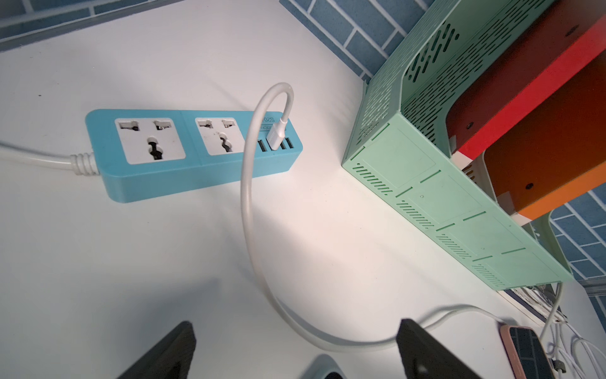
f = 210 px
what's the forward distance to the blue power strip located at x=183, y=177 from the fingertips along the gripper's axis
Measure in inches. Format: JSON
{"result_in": 3.2}
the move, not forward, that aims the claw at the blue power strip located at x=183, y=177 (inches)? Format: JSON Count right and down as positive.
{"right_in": -3.2, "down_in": -1.3}
